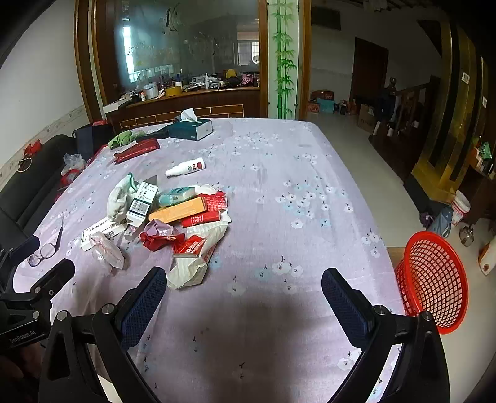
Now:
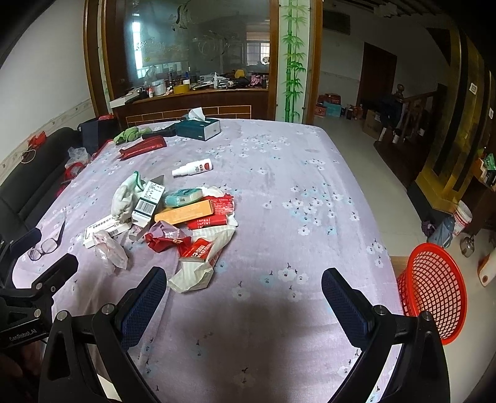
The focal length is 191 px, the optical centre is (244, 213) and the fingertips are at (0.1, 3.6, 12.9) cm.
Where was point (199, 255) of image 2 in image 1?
[193, 251]
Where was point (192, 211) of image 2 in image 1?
[185, 209]
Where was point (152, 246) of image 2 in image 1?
[147, 245]
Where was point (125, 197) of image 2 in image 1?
[120, 198]
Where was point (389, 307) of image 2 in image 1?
[389, 302]
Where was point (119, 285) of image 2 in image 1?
[117, 286]
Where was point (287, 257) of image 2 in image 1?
[281, 251]
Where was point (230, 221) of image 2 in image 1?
[223, 217]
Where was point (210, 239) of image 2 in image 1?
[204, 235]
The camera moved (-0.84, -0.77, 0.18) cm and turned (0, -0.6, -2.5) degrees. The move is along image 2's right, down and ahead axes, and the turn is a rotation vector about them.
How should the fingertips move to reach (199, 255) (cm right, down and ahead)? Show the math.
In image 1: (193, 251)
Lens distortion: small
Corrected for the turn = (193, 251) rotated by (0, 0.6, 2.5) degrees = (194, 249)
Parallax in y = 249 - 255 = -6 px, too small to triangulate
Estimated depth ≈ 24.2 cm
Right of the camera ≈ -5.9 cm
Down from the camera ≈ 5.5 cm
From the fingertips = (right, down, depth) - fingertips = (-5.9, 5.5, 24.2) - (0.1, 3.6, 12.9) = (-6.0, 1.9, 11.3) cm
Would closing now pinch that exact spot? no
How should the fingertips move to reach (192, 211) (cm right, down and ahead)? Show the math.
In image 1: (185, 209)
Lens distortion: small
Corrected for the turn = (185, 209) rotated by (0, 0.6, 2.5) degrees = (187, 206)
Parallax in x = 187 - 192 = -5 px, too small to triangulate
Estimated depth ≈ 30.2 cm
Right of the camera ≈ -8.4 cm
Down from the camera ≈ -0.3 cm
From the fingertips = (right, down, depth) - fingertips = (-8.4, -0.3, 30.2) - (0.1, 3.6, 12.9) = (-8.5, -3.9, 17.3) cm
Would closing now pinch that exact spot? no
